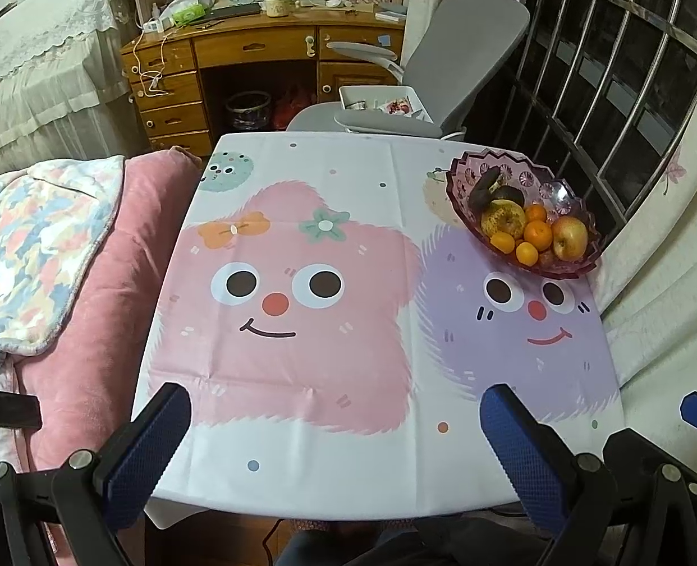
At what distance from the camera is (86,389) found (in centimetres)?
46.6

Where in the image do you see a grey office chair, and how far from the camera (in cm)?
(446,77), 75.7 cm

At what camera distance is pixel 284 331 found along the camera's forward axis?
0.411 meters

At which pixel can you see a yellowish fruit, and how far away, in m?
[502,219], 0.460 m

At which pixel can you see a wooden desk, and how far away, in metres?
(244, 49), 1.067 metres

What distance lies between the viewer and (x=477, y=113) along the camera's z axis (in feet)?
3.309

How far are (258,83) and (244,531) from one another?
1.934 metres

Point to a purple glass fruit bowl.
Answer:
[581,268]

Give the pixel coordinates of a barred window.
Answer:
[614, 77]

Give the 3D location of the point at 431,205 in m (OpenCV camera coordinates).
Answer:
(0.137, -0.127, 0.547)

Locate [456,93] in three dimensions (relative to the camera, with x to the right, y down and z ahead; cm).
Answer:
(26.1, -45.0, 70.6)

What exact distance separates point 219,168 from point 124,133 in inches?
45.65

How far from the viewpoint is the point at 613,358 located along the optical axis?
1.320ft

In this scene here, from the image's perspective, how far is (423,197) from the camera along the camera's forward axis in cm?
55.5

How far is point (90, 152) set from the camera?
1209 mm

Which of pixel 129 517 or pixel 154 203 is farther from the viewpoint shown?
pixel 154 203

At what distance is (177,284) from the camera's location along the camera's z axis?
43.8cm

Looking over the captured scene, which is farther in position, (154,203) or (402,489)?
(154,203)

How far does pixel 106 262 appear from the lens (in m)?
0.603

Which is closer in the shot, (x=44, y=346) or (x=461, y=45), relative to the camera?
(x=44, y=346)

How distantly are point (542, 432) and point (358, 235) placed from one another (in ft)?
1.429

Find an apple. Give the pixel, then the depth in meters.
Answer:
(569, 238), 0.411 meters

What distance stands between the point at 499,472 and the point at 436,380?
0.451 feet
